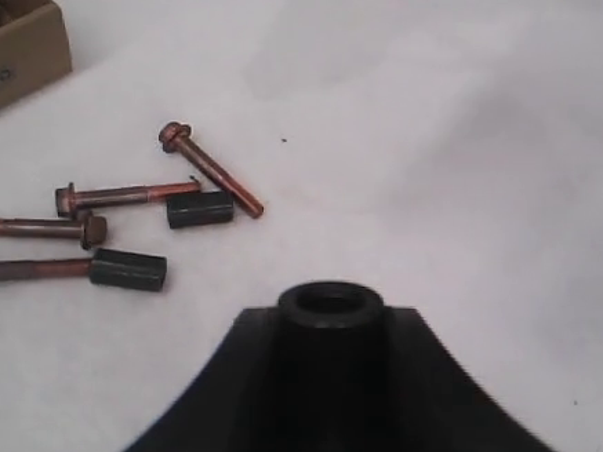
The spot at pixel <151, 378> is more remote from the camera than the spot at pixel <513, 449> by 24.7 cm.
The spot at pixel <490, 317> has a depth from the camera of 35.9 cm.
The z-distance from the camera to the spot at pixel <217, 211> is 35.5 cm.
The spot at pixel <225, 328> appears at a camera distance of 33.9 cm.
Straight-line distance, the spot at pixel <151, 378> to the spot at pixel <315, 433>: 22.9 cm.
